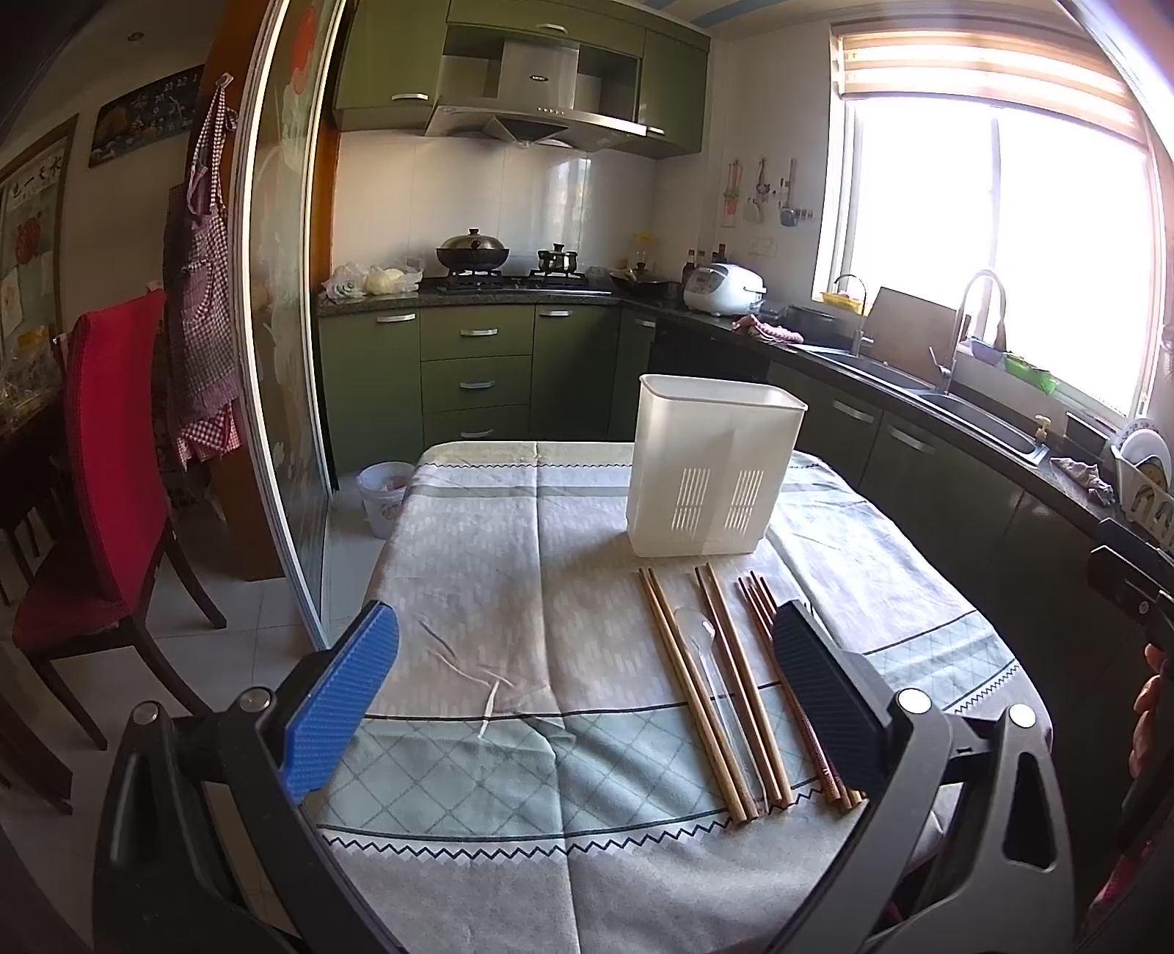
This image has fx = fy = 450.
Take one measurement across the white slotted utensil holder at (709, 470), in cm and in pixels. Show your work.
True size ≈ 16.8 cm
Opposite edges: (704, 556), (725, 380)
Size in the image = √((725 − 704)² + (556 − 380)²) = 177 px
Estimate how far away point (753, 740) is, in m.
0.243
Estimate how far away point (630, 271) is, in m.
1.962
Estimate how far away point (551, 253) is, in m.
1.888
